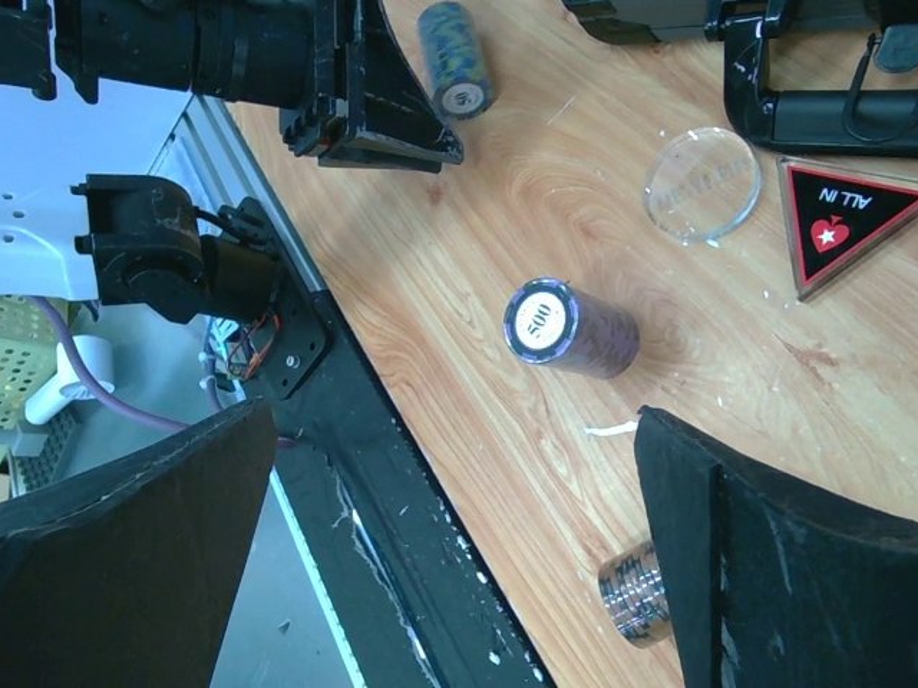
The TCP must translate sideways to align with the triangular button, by 16.7 centimeters right.
